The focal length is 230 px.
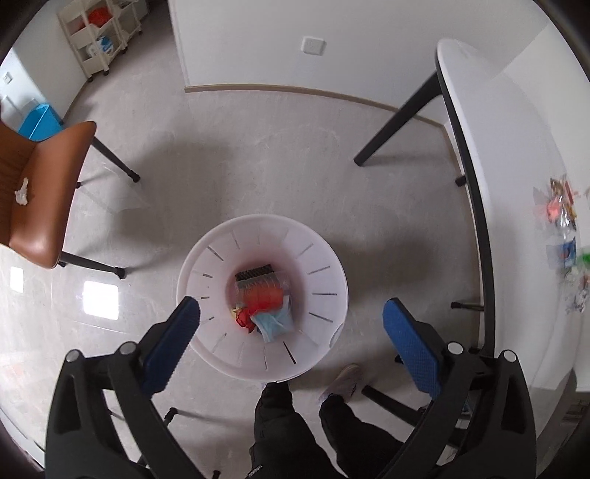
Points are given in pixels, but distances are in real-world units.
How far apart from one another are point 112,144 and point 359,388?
168.9 cm

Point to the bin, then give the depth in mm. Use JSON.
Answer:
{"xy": [328, 265], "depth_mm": 366}

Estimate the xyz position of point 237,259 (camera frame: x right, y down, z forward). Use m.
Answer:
(-0.115, 0.040, 0.476)

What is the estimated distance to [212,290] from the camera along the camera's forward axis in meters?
0.43

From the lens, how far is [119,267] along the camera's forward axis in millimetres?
750

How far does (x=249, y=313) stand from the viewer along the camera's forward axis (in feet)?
1.62

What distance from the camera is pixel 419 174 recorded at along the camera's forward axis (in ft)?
3.49

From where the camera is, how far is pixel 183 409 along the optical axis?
67.2 centimetres

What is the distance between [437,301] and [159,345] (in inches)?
46.79

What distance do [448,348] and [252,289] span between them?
0.47 m

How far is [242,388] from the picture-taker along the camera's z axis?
0.74m

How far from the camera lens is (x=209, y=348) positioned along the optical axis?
30.7 cm

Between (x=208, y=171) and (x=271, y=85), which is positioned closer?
(x=208, y=171)

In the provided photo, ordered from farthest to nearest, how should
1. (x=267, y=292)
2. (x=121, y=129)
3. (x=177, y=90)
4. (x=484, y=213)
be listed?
(x=177, y=90) > (x=121, y=129) > (x=267, y=292) > (x=484, y=213)

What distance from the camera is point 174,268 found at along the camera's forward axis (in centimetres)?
79.4

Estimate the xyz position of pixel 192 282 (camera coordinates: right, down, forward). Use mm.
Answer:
(-152, 65, 325)

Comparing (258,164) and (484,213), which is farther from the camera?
(258,164)

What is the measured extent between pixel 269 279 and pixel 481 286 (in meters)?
1.31
